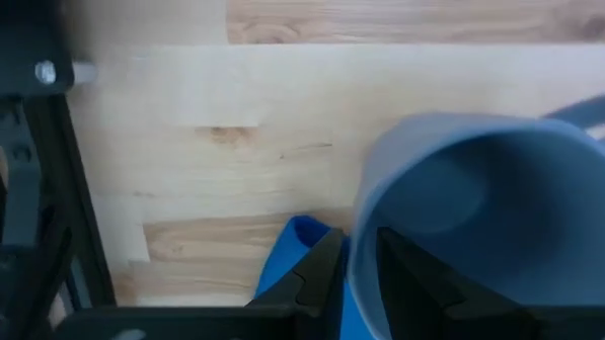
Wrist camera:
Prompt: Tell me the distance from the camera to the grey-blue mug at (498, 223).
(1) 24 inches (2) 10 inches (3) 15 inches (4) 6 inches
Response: 4

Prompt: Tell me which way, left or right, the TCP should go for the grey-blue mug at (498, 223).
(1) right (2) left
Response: 1

